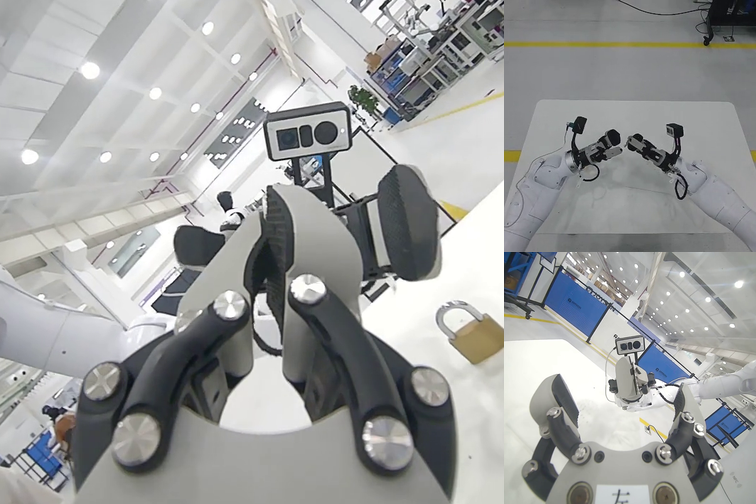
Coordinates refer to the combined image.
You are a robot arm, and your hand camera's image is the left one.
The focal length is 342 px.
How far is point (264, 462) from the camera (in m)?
0.06
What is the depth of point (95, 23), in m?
3.60
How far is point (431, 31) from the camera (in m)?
5.11
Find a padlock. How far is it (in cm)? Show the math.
Location: (472, 334)
Edges: (453, 346), (486, 313)
Span in the image = √((486 - 453)² + (346 - 313)²) = 47 px
Physical span ≈ 4.1 cm
Distance from the camera = focal length × physical span / span in the image = 342 × 4.1 / 47 = 29.8 cm
